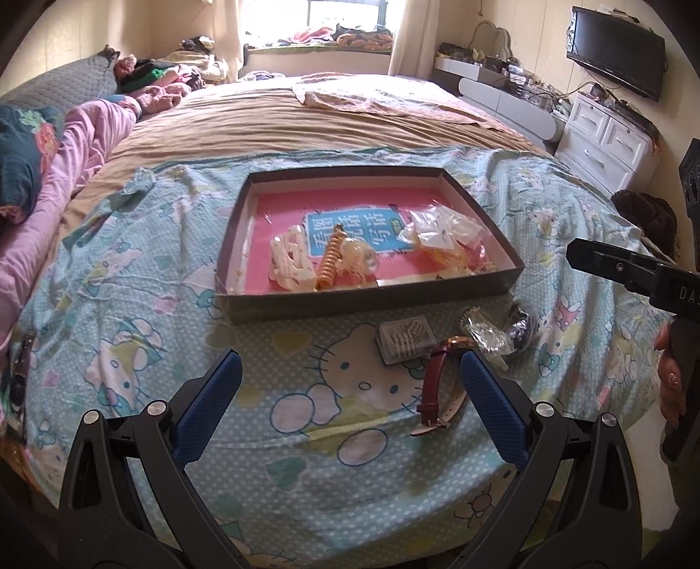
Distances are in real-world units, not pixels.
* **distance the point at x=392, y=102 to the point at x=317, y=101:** 30.6 centimeters
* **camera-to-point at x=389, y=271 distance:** 27.7 centimeters
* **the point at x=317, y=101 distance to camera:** 69.4 centimeters
